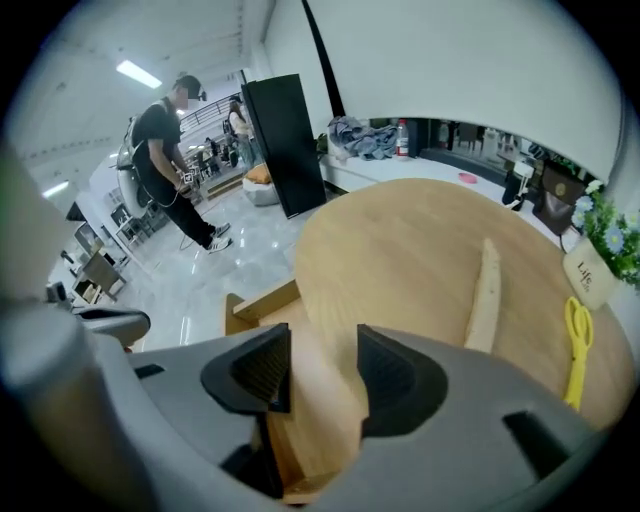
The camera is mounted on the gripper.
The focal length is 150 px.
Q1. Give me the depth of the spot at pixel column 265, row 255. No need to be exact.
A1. Roughly 100 cm.

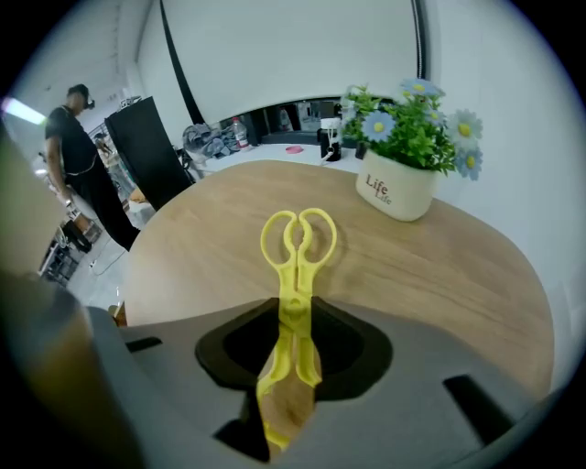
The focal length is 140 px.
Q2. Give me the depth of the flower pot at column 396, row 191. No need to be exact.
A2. Roughly 15 cm.

